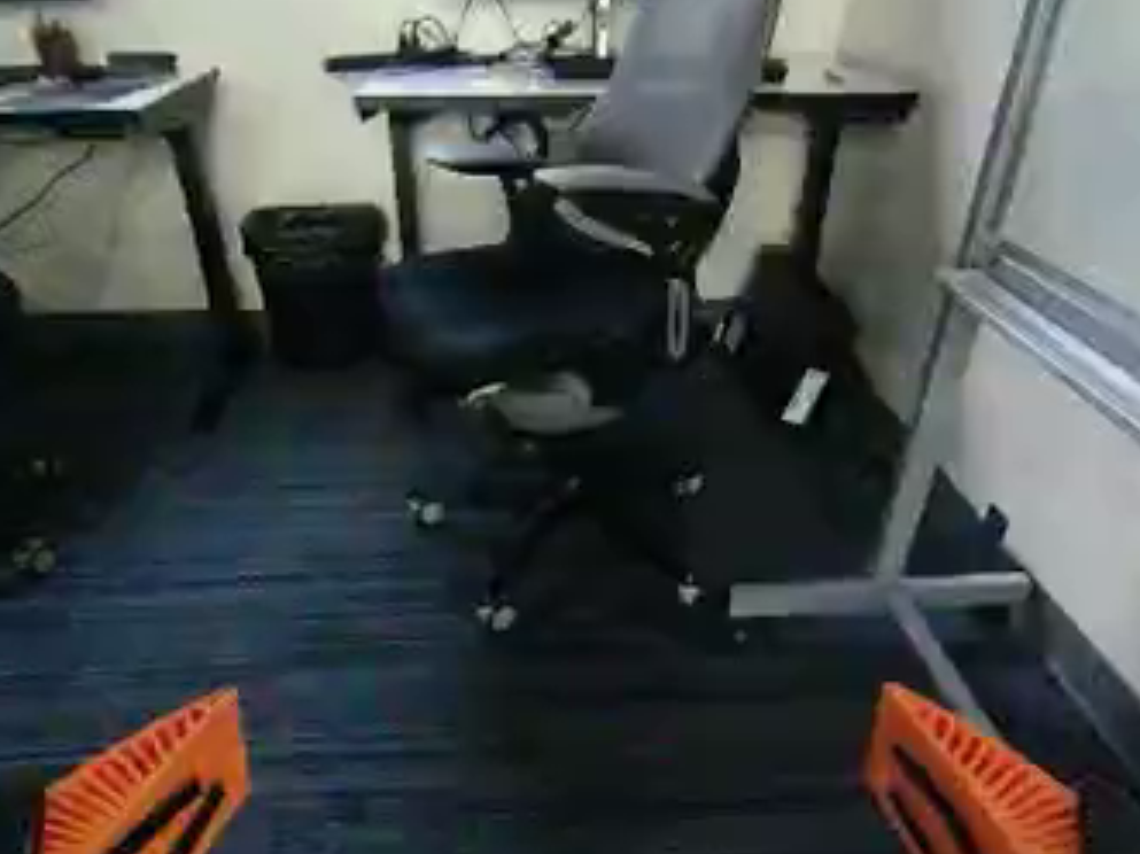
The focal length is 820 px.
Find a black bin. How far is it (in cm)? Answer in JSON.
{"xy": [318, 256], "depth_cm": 220.6}
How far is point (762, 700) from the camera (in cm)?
135.6
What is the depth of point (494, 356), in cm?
122.5
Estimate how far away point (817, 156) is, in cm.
225.0
